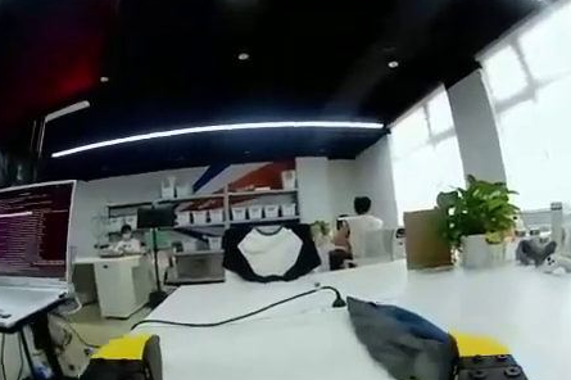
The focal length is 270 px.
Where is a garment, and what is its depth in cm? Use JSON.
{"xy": [281, 256], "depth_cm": 130.7}
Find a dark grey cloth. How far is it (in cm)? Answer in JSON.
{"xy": [409, 356], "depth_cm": 32.9}
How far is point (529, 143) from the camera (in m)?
1.84
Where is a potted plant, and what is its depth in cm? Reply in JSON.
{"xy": [480, 211], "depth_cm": 88.1}
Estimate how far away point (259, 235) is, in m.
1.36
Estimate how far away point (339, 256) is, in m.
3.29
